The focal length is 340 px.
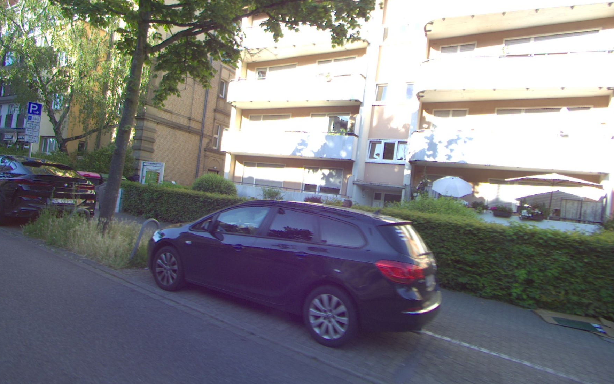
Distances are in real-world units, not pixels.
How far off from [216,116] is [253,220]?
22142 millimetres

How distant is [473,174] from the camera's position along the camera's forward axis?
14282mm

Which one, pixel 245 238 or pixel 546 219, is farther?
pixel 546 219

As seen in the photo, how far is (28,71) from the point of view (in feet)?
53.7

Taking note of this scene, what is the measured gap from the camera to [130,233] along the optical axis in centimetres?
776

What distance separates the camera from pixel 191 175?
80.9 ft

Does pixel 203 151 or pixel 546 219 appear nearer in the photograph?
pixel 546 219

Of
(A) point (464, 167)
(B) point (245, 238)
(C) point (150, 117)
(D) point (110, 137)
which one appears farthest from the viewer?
(C) point (150, 117)

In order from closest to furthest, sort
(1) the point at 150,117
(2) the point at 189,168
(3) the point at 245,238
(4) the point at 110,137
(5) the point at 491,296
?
(3) the point at 245,238
(5) the point at 491,296
(4) the point at 110,137
(1) the point at 150,117
(2) the point at 189,168

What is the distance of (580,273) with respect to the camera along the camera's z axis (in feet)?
20.6

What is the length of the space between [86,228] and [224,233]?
13.9 feet

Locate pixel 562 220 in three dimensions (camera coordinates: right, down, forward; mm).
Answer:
(8672, 917, 11759)

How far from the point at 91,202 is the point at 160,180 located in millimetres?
5496

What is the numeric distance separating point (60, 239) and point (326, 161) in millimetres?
12746

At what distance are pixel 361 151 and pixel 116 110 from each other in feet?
44.8

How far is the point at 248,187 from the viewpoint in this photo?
18.3 meters

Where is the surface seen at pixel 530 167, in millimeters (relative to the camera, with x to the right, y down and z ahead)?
(7863, -836, 12204)

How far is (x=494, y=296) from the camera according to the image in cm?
707

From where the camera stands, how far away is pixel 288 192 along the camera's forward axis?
17.2 metres

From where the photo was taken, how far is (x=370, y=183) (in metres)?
15.9

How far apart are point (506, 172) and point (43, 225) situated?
1511 centimetres

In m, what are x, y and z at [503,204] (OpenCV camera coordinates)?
(7.78, 0.48, 13.73)

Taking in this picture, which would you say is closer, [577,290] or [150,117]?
[577,290]
